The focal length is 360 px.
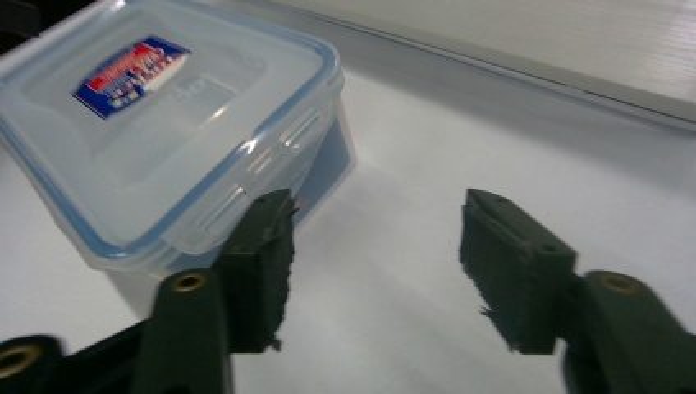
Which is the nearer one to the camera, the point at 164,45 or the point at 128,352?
the point at 128,352

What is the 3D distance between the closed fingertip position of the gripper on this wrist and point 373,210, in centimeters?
7.8

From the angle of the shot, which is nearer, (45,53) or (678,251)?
(678,251)

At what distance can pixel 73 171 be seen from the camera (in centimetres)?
14.6

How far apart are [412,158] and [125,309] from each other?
0.18 meters

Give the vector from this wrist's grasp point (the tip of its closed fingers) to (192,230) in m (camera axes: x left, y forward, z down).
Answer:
(0.064, 0.014, 0.005)

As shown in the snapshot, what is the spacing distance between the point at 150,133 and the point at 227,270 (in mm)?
103

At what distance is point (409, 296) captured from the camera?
0.16 metres

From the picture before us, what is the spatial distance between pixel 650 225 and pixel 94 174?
0.24 m

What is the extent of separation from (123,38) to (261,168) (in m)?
0.13

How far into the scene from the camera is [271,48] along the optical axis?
162 mm

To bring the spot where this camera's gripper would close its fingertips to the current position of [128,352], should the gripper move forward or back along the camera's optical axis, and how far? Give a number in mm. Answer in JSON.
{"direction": "back", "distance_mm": 48}

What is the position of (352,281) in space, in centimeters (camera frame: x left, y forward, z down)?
(-0.2, 17.2, 4.1)

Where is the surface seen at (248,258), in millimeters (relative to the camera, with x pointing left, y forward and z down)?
(20, 73, 13)

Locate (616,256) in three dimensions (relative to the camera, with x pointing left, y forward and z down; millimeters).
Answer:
(-116, 153, 26)

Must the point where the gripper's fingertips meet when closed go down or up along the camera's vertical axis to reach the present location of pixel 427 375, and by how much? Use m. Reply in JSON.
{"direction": "down", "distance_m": 0.066}

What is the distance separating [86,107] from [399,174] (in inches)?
6.29

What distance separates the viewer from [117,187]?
0.443ft

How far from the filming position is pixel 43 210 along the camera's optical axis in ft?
0.79

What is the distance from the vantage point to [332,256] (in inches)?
7.10

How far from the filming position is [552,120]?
198 millimetres

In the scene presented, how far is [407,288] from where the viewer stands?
0.16 m

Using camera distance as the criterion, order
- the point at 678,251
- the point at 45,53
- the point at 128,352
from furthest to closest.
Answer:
the point at 45,53
the point at 678,251
the point at 128,352

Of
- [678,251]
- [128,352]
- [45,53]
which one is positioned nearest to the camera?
[128,352]

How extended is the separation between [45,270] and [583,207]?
300mm

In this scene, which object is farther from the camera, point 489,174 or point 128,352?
point 489,174

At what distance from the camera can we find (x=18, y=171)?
27.0cm
